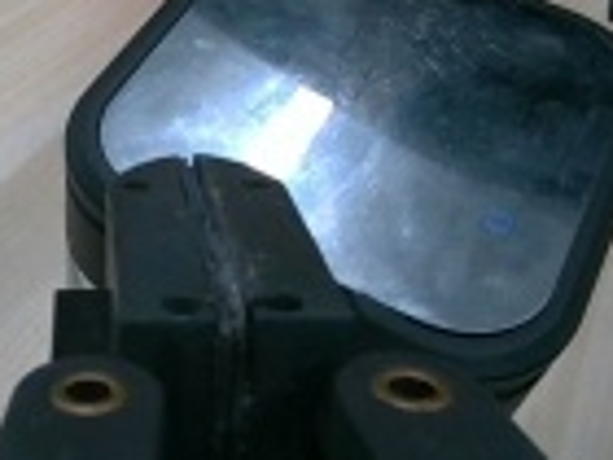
[request] Looking at this photo, what's the depth of the point at [111, 50] (inches)? Return JSON.
[reply] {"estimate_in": 11.0}
[request] State how much farther from the camera the point at [396, 339] is than the point at [260, 322]. In inches, please. Return JSON.
[reply] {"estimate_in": 1.1}
[request] Tell me whether the point at [256, 383] is closer to the camera than the point at [593, 54]. Return JSON.
[reply] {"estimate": true}
[request] Could you estimate how far the point at [479, 63] is from the camera (inches)? Return JSON.
[reply] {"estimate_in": 5.9}
[request] Is the camera more than 10 inches away from the point at [597, 120]? Return JSON.
[reply] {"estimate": false}
